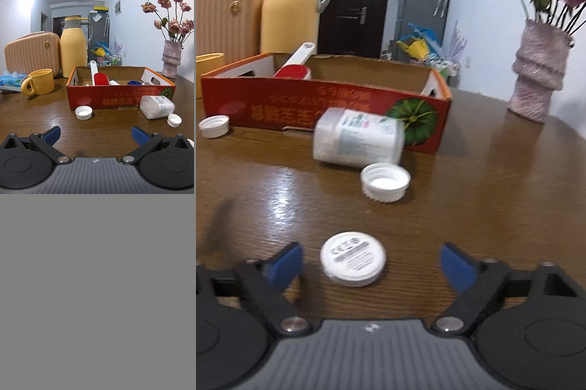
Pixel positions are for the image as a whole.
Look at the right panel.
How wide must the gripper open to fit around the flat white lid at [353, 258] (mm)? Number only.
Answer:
42
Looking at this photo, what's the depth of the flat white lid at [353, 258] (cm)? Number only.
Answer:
16.2
